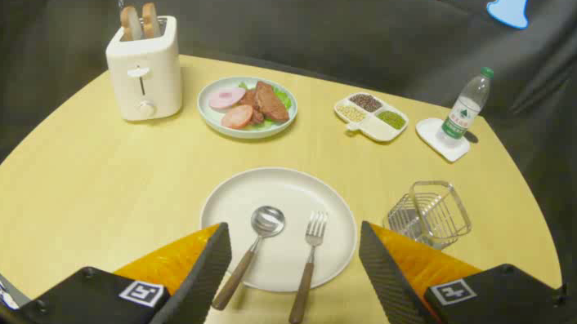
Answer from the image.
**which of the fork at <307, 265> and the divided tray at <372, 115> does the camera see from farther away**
I think the divided tray.

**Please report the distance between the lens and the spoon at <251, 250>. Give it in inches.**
The camera is 12.1 in from the spoon at <251, 250>.

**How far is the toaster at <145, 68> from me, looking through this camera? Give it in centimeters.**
37.1 cm or so.

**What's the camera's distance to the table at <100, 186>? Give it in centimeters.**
It's roughly 34.1 cm from the lens.

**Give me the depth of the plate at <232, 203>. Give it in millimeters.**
Close to 365 mm.

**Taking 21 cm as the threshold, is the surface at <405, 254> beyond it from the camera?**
no

